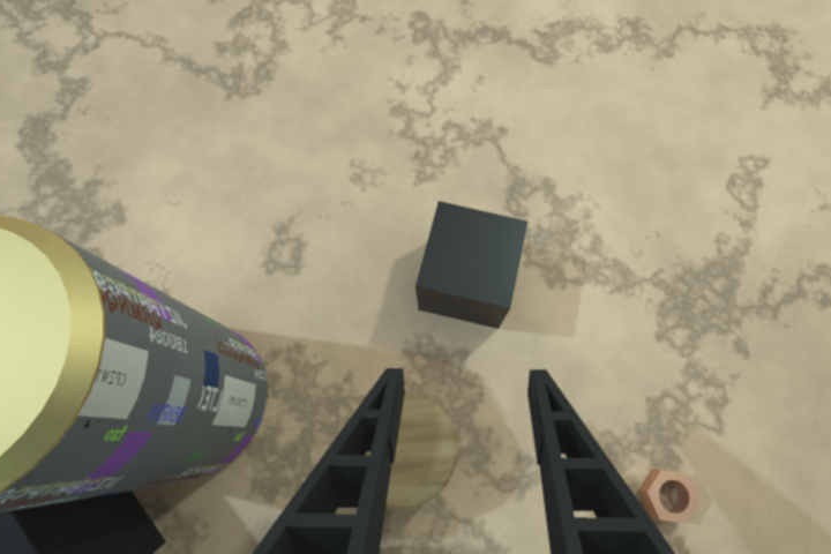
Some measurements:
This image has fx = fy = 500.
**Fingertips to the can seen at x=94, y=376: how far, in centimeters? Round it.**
approx. 9 cm

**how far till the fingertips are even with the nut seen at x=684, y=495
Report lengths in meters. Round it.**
approx. 0.03 m

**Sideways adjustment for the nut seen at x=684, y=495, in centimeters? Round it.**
9 cm right

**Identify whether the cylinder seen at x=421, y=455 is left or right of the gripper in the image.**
left

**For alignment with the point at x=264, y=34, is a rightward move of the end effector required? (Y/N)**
N

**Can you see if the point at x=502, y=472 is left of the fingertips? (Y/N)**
N

